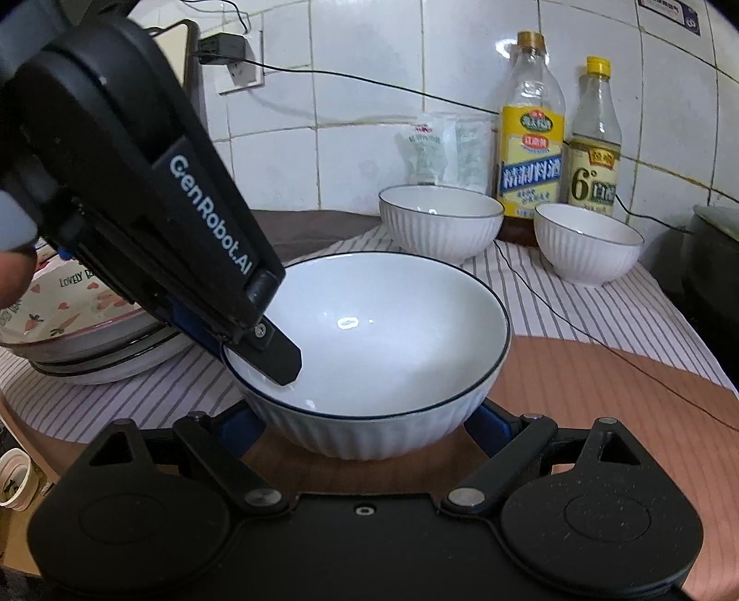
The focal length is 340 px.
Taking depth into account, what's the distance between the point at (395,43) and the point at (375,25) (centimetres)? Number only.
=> 3.9
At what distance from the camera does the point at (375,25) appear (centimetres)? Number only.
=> 32.7
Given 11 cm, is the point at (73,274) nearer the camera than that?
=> No
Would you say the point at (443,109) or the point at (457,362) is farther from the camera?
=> point at (443,109)
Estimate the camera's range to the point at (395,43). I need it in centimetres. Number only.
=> 33.8
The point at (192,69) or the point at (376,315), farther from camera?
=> point at (192,69)
